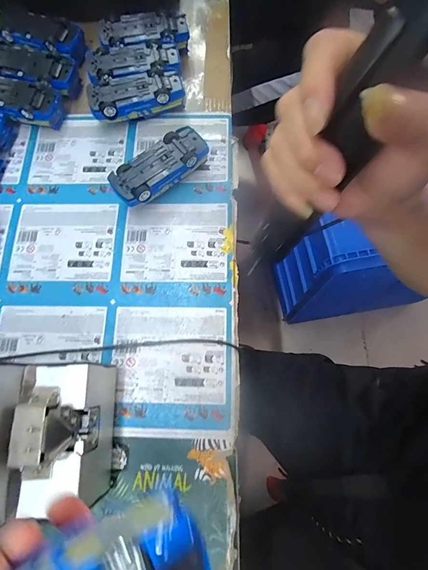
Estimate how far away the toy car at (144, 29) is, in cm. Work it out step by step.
Opposite edges: (100, 29), (189, 32)
Actual span ~ 13.5 cm
Apparent span = sqrt((189 - 100)**2 + (32 - 29)**2) = 89 px
Focal length ~ 320 px
Distance from the camera = focal length * actual span / apparent span = 320 * 13.5 / 89 = 48.5 cm
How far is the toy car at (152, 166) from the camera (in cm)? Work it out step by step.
Opposite edges: (118, 196), (201, 137)
Actual span ~ 13.3 cm
Apparent span = sqrt((201 - 118)**2 + (196 - 137)**2) = 102 px
Distance from the camera = focal length * actual span / apparent span = 320 * 13.3 / 102 = 41.7 cm
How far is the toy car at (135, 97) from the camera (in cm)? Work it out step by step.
Opposite edges: (89, 105), (184, 90)
Actual span ~ 13.7 cm
Apparent span = sqrt((184 - 89)**2 + (105 - 90)**2) = 96 px
Distance from the camera = focal length * actual span / apparent span = 320 * 13.7 / 96 = 45.7 cm
